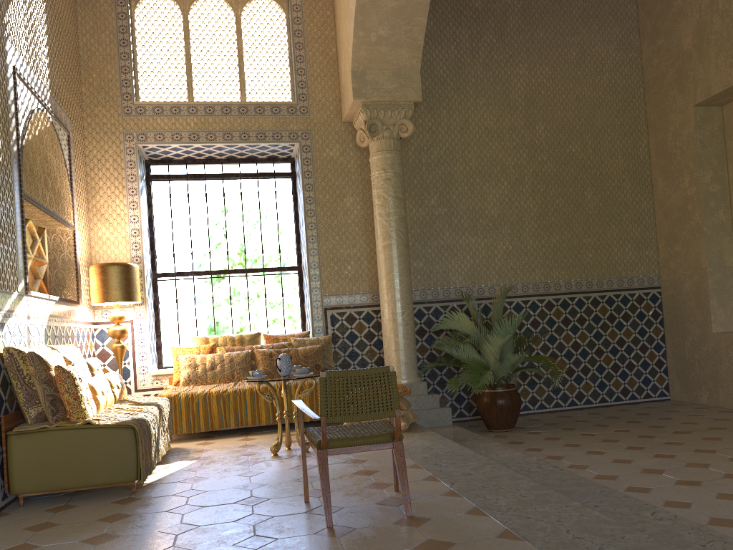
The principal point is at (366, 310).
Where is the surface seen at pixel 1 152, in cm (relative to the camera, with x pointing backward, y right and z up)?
(-679, -391, 169)

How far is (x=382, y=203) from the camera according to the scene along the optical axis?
35.8ft

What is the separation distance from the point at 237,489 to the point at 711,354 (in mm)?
9320

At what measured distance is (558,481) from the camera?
6504 mm

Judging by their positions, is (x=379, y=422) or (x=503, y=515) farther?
(x=379, y=422)

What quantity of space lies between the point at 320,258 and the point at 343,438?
21.9 ft

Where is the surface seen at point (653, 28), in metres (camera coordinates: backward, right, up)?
(-12.62, 5.71, 5.61)

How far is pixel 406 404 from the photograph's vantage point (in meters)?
9.62

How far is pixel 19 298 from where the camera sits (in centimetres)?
707

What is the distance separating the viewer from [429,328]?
11.9m

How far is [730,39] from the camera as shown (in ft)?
35.2

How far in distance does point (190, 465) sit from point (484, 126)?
27.5 feet

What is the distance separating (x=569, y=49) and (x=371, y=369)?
10317mm

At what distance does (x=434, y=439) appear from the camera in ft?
27.5

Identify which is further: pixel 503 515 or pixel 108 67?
pixel 108 67

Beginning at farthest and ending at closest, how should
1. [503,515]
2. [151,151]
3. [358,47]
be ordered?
[151,151] → [358,47] → [503,515]

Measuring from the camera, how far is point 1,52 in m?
7.00

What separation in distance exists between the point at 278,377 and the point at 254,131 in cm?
532

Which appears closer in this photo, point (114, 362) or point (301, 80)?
point (114, 362)

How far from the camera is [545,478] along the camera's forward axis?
6.66 m

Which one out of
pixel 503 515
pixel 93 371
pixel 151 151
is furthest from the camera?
pixel 151 151

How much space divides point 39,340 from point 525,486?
5882 millimetres

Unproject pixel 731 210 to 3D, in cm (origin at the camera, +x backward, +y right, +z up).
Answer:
(-1173, 676, 184)
